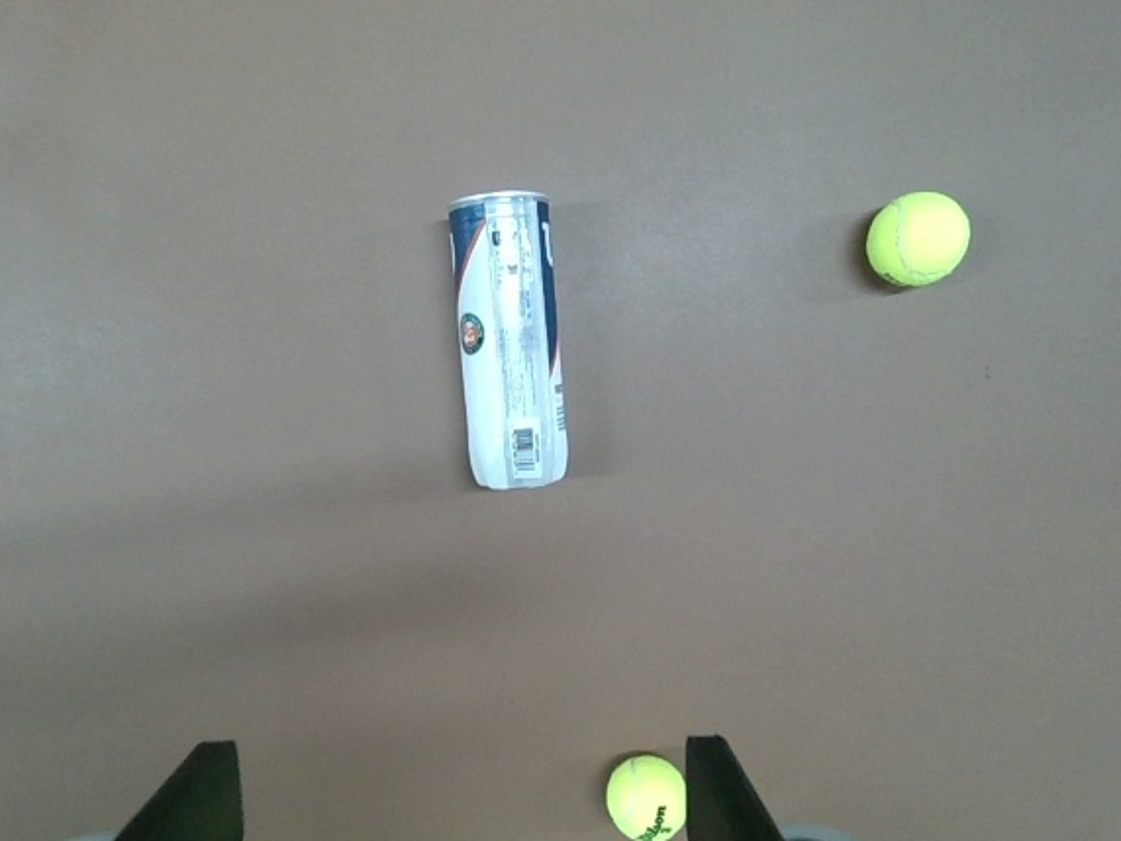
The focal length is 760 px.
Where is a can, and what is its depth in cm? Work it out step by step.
Pixel: (498, 230)
Edge pixels: (496, 193), (521, 486)
Apparent span = √((521 − 496)² + (486 − 193)²) = 294 px
True span ≈ 20.7 cm
Depth = focal length × true span ÷ apparent span = 760 × 20.7 ÷ 294 = 53.5 cm
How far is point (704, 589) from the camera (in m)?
0.636
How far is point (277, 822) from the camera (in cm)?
68.9
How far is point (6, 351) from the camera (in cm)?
62.4
